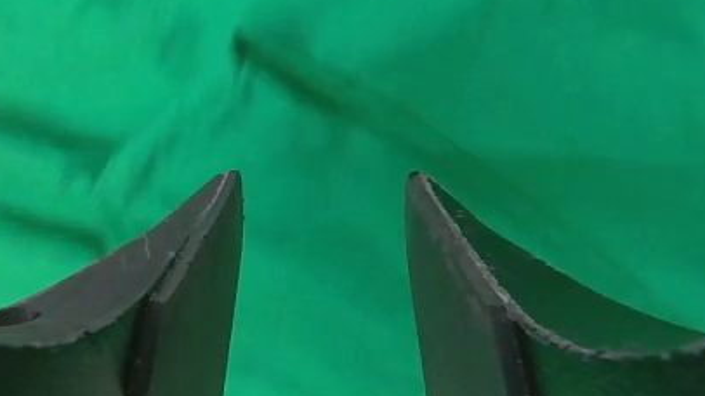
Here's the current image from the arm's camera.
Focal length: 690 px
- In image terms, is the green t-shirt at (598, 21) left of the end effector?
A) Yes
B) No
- B
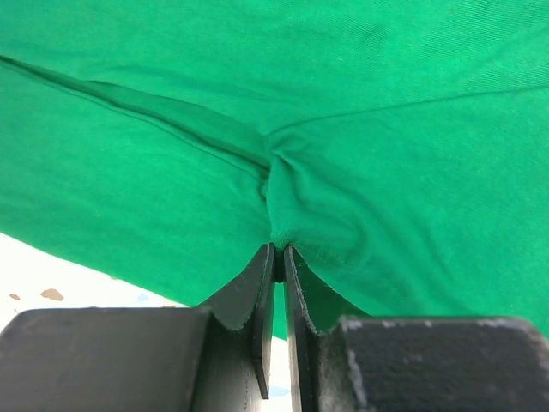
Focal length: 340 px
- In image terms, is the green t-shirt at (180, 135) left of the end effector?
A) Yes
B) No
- A
